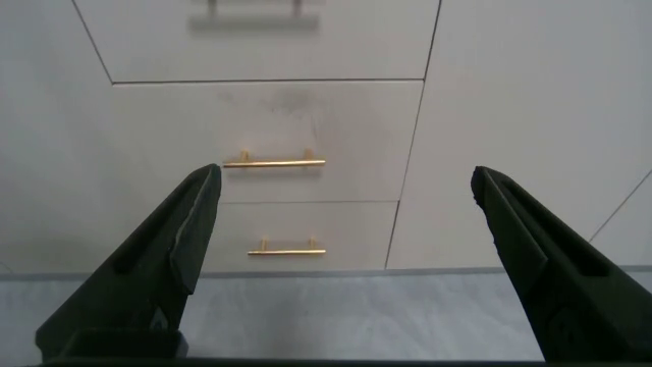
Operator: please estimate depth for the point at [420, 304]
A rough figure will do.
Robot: about 73 cm
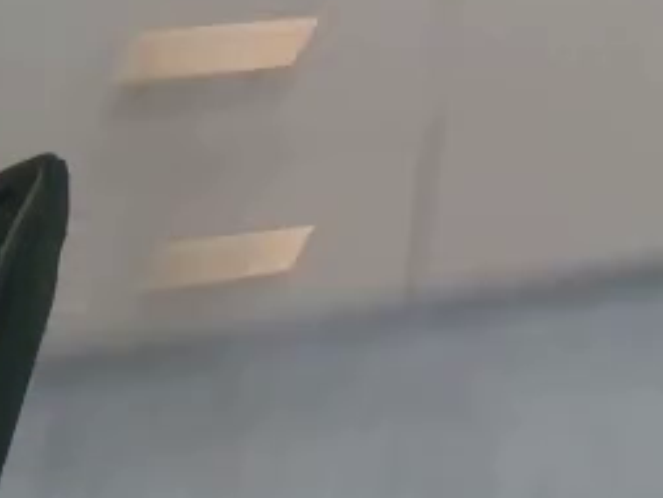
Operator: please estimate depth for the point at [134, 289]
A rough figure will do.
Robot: about 81 cm
